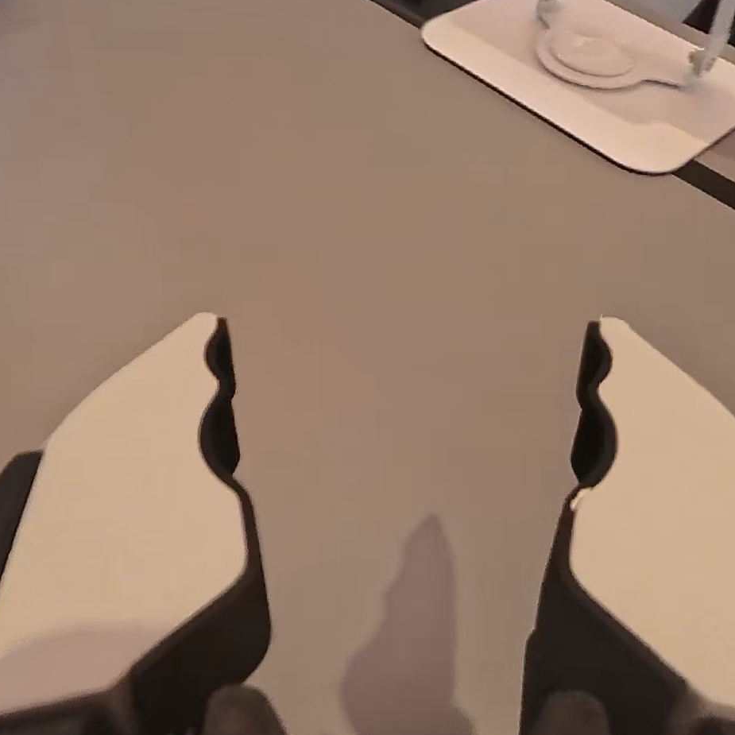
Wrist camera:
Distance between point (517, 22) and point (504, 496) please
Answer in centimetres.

Around 40.0cm, point to point.

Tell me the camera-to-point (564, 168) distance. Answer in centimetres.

Point (564, 168) sits about 39.8cm away.

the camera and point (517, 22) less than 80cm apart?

yes

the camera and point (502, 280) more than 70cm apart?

no

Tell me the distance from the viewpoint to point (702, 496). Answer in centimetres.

8.0cm from the camera.

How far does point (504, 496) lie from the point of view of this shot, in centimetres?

Close to 27.0cm.

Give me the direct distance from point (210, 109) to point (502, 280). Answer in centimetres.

About 23.1cm, straight-line.

